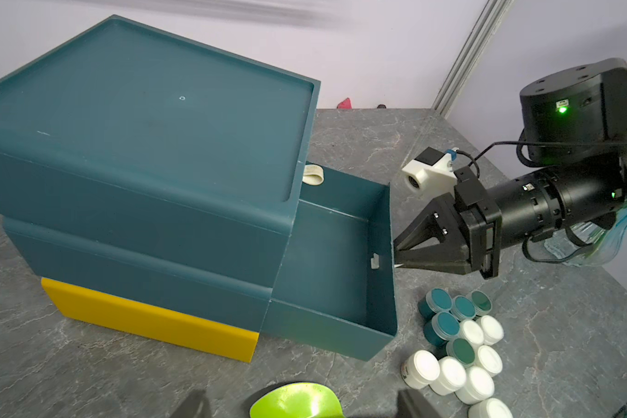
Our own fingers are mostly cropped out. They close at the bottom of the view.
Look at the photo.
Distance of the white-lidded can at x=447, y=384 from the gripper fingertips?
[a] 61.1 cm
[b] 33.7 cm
[b] 33.7 cm
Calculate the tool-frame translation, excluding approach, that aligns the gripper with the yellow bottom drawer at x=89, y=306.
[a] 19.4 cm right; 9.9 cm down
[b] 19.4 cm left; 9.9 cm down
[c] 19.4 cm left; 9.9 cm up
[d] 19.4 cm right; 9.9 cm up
[b] 19.4 cm left; 9.9 cm down
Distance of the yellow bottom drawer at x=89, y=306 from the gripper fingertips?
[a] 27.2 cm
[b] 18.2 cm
[a] 27.2 cm
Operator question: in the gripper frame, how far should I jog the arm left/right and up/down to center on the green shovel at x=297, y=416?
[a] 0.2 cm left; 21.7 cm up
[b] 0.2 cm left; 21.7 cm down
[b] 0.2 cm left; 21.7 cm down
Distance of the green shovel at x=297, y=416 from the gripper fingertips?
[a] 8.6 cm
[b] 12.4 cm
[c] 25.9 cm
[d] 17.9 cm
[c] 25.9 cm
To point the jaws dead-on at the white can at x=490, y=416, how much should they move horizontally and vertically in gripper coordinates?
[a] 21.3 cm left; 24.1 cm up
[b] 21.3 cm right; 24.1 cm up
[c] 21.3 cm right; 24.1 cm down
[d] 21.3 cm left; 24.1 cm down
[c] 21.3 cm right; 24.1 cm down
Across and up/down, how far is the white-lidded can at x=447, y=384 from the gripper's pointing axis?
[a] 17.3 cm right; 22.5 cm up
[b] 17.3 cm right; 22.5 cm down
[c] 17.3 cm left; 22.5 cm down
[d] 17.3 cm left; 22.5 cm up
[b] 17.3 cm right; 22.5 cm down
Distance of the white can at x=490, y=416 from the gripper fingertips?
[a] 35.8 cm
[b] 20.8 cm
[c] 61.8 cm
[a] 35.8 cm
